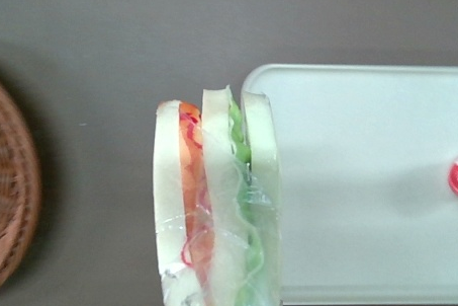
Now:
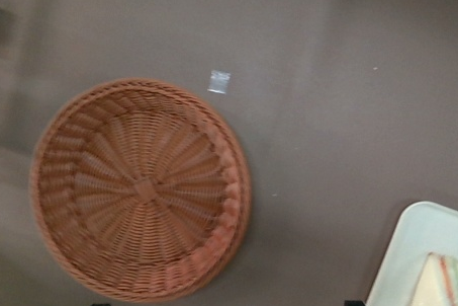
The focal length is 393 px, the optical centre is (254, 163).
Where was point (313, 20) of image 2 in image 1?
out of view
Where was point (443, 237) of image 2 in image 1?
[307, 104]
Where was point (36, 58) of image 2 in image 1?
out of view
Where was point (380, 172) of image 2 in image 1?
[202, 49]
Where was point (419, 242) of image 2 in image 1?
[279, 120]
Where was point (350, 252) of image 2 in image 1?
hidden
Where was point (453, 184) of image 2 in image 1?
[297, 33]
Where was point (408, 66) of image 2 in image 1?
out of view
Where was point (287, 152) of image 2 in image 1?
[77, 64]
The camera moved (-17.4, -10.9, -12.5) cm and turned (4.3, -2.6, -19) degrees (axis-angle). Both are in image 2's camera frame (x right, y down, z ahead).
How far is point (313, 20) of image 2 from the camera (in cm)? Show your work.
In image 1: out of view, so can't triangulate
Depth ≈ 53.9 cm
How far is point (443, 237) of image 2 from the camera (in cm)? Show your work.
In image 1: (307, 104)
Lens distortion: small
With the camera's turn undone = (307, 104) rotated by (-4.3, 2.6, 19) degrees = (336, 156)
Shift in x = 336 − 443 = -107 px
Pixels from centre = 336 − 254 = 82 px
Depth = (focal length × move right − pixels from centre × move ahead) / shift = (393 × (-17.4) − 82 × (-12.5)) / (-107) = (-6838.2 − (-1025)) / (-107) = -5813.2 / (-107) = 54.3 cm
